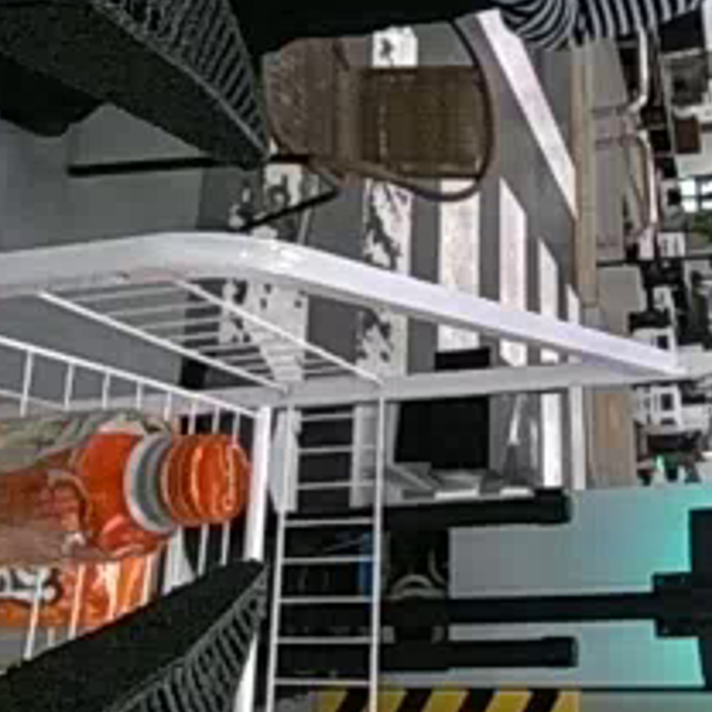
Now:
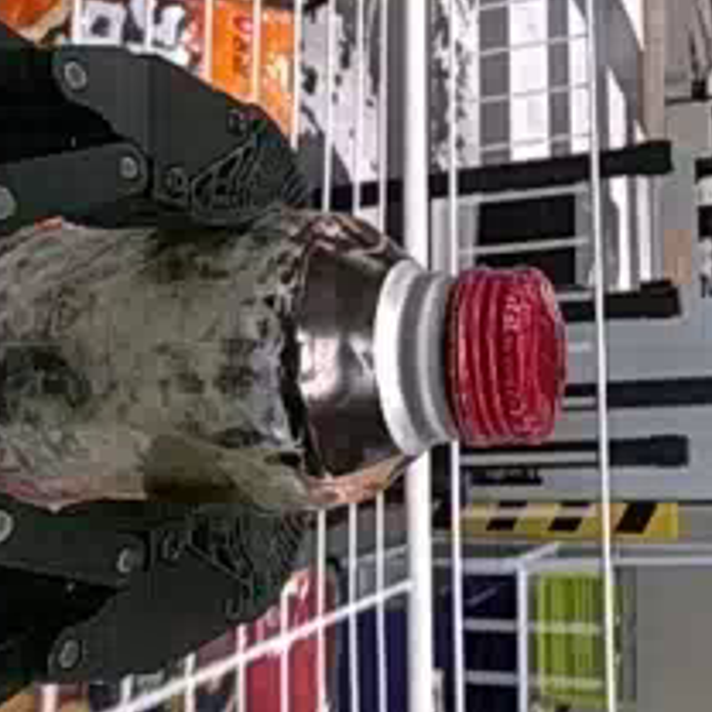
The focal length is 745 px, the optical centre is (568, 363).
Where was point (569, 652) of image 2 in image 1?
out of view
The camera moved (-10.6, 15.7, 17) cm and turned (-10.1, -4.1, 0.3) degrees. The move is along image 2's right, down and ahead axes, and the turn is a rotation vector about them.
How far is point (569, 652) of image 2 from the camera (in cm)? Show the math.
In image 1: out of view, so can't triangulate
Depth ≈ 167.5 cm
